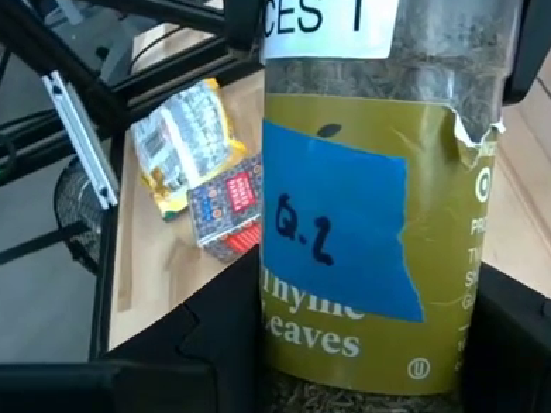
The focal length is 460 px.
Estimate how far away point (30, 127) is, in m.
0.611
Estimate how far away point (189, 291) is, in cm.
40.4
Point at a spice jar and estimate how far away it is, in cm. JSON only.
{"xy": [391, 17], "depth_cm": 6.3}
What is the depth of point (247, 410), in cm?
7.8
